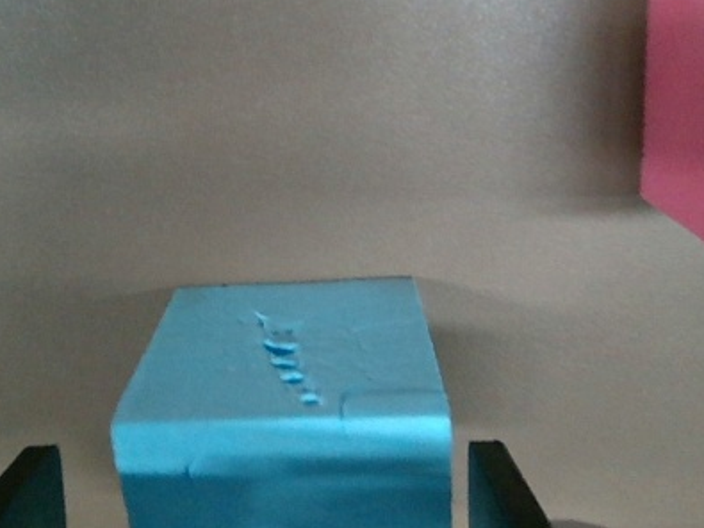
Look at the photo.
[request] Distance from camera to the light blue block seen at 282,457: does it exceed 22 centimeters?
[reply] No
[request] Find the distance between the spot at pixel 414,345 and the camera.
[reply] 14.5 centimeters
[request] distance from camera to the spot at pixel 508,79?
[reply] 15.9 centimeters
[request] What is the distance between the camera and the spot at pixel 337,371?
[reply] 13.5 centimeters
